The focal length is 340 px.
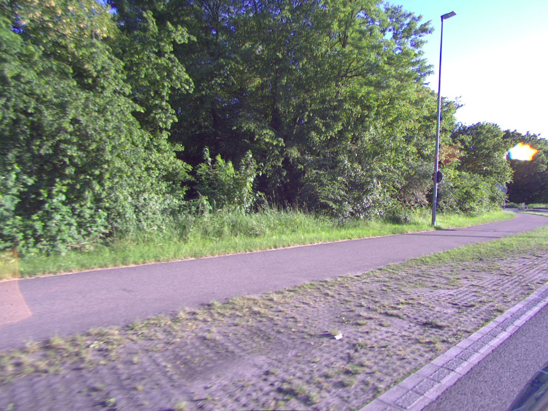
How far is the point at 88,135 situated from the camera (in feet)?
25.4

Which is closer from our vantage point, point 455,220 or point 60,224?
point 60,224

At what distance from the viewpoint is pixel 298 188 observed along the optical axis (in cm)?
1748

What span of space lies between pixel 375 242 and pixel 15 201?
31.2ft

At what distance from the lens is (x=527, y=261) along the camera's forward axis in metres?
8.75

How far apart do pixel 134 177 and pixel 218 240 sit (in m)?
3.13

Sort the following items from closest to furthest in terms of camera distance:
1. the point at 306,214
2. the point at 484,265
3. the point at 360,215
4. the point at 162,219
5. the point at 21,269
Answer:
the point at 21,269 → the point at 484,265 → the point at 162,219 → the point at 306,214 → the point at 360,215

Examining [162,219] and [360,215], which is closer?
[162,219]

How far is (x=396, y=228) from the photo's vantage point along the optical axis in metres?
14.0

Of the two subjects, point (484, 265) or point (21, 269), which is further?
point (484, 265)

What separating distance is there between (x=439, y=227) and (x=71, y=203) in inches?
599

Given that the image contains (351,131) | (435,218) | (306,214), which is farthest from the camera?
(435,218)

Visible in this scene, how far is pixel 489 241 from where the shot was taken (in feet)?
39.8

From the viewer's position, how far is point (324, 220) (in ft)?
42.3

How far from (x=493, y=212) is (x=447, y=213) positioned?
843 cm

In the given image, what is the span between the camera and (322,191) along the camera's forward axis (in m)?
13.0

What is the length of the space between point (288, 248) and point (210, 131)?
1134cm

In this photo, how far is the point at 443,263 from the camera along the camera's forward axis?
327 inches

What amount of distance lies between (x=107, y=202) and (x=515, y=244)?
12721mm

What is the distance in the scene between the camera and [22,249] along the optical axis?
20.8 ft

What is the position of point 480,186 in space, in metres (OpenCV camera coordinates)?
(15.41, -1.39, 25.37)

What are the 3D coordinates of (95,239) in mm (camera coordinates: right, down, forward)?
(-4100, 748, 7838)

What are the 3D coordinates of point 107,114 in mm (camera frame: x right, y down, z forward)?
(-4030, -2115, 8219)
